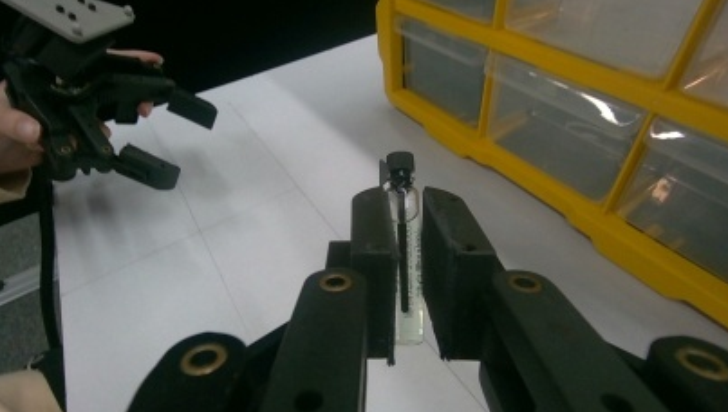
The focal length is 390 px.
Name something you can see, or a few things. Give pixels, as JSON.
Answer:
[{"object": "small clear glass vial", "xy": [405, 257]}]

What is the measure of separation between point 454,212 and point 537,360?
0.040 metres

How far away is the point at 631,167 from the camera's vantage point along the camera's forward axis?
0.797 feet

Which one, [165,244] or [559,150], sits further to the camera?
[165,244]

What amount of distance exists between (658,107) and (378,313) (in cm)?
22.2

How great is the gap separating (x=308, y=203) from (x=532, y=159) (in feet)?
0.626

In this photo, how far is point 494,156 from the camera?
1.101 ft

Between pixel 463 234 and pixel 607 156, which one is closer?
pixel 463 234

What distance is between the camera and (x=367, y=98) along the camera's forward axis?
1.538 feet

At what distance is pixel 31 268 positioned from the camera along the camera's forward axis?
1.165 metres

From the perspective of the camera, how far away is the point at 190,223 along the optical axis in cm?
33.8

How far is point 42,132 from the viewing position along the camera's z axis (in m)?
0.264

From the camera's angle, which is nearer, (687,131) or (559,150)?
(687,131)

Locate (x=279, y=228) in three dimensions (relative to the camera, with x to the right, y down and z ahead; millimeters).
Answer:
(-70, 19, 327)

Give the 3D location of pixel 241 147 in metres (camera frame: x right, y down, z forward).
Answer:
(-0.128, -0.062, 0.412)

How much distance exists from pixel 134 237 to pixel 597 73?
0.363 metres

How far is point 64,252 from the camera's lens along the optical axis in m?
0.323

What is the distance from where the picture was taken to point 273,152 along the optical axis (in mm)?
401
